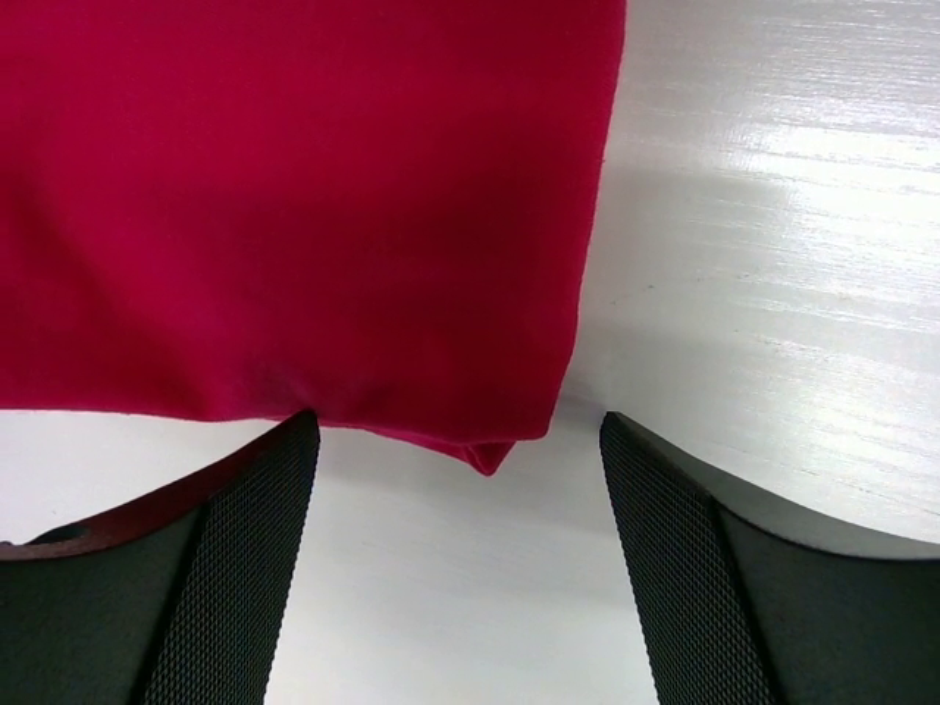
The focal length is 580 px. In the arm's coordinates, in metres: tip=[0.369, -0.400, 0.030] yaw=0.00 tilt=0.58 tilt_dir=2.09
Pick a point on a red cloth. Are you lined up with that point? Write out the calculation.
Red cloth: pixel (279, 206)
Where the gripper would land: (458, 426)
Error right in the image: about -0.037 m
Error up in the image: about 0.056 m
Image right, in the arm's axes = (cos(yaw), sin(yaw)) = (cos(0.00), sin(0.00)) = (1.000, 0.000)
Image up, in the arm's axes = (-sin(yaw), cos(yaw)) = (0.000, 1.000)
Move = error right * image right + error up * image up = -0.037 * (1.000, 0.000) + 0.056 * (0.000, 1.000) = (-0.037, 0.056) m
Target = tip + move = (0.369, -0.400) + (-0.037, 0.056) = (0.332, -0.344) m
Distance to move = sqrt((-0.037)^2 + 0.056^2) = 0.067 m
Lined up (within 0.02 m)? 0.067 >= 0.02, so no
